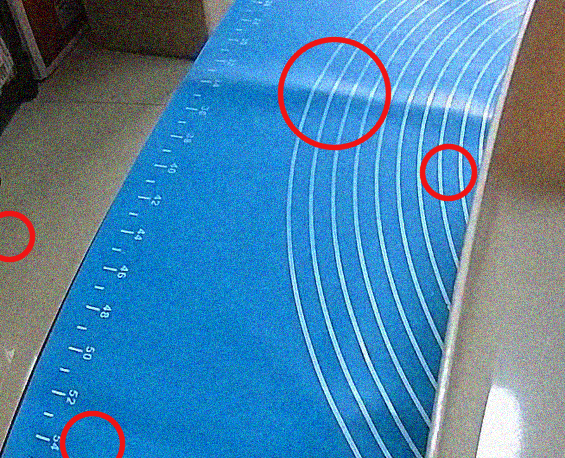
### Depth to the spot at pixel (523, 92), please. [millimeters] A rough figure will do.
251 mm

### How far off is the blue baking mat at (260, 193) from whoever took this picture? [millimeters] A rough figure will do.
297 mm

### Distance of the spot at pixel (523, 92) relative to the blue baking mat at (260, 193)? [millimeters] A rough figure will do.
124 mm

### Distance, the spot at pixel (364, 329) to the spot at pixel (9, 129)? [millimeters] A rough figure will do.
925 mm

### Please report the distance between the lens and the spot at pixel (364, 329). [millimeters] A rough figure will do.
252 mm

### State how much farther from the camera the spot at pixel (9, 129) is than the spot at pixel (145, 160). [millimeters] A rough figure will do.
691 mm

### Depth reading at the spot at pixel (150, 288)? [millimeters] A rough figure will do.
272 mm

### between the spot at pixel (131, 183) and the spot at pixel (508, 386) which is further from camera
The spot at pixel (131, 183)

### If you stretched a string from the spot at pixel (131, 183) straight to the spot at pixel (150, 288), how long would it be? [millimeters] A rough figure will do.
61 mm

